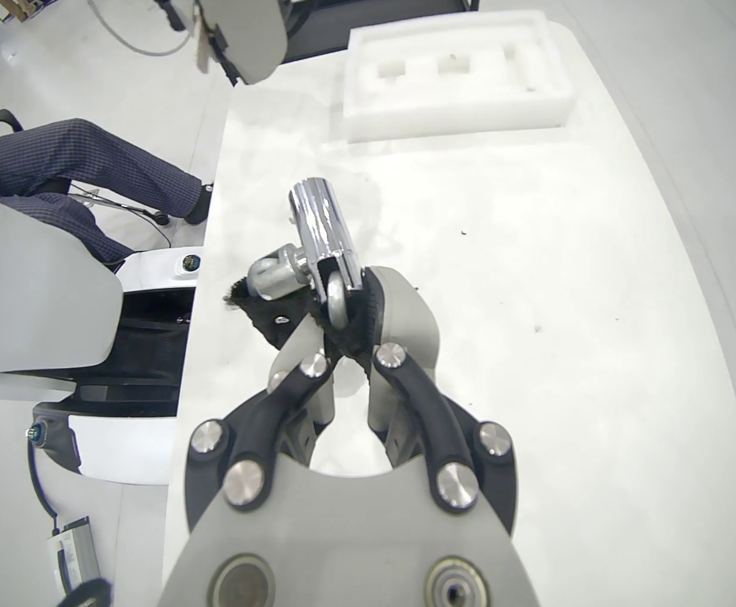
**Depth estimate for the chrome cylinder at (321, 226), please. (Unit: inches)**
About 3.7 in

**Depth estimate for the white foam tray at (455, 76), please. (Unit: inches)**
About 14.6 in

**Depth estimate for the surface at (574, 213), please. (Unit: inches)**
About 12.9 in

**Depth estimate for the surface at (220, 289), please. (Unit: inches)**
About 14.6 in

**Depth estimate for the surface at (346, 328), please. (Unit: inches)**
About 3.9 in

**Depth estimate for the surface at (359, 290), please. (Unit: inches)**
About 3.8 in

